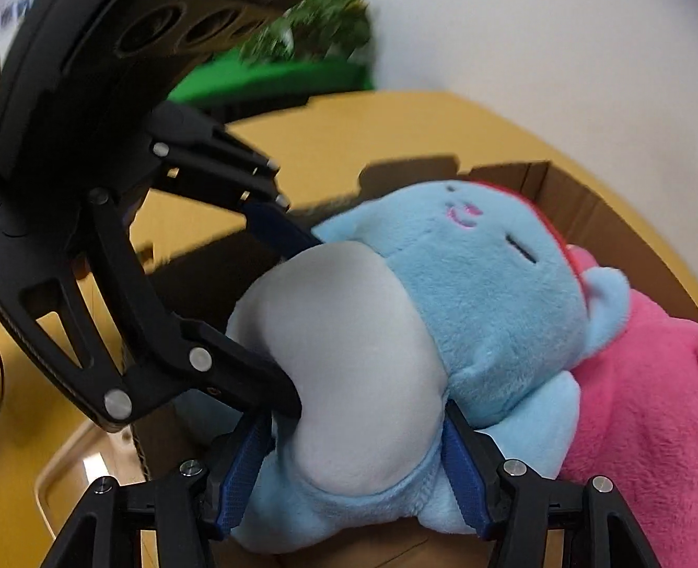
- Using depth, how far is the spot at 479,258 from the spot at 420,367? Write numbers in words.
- four centimetres
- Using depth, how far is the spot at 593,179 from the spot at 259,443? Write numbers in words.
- sixty-eight centimetres
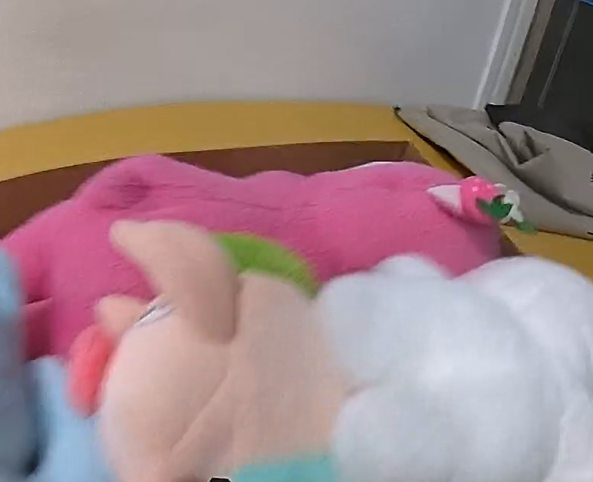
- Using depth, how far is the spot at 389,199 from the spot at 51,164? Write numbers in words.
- forty-two centimetres
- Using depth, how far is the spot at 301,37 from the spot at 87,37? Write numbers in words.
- thirty-three centimetres
